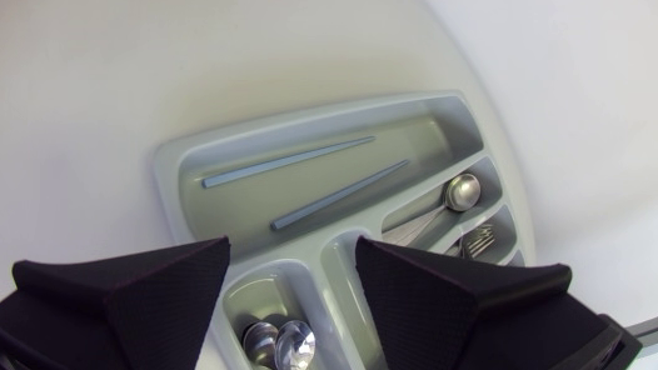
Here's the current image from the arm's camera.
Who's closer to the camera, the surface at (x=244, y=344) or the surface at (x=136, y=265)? surface at (x=136, y=265)
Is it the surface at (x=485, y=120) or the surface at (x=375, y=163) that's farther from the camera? surface at (x=485, y=120)
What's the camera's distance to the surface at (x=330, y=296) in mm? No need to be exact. 171
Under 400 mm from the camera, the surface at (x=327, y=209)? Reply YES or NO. YES.
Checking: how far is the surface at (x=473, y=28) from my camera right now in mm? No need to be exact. 533
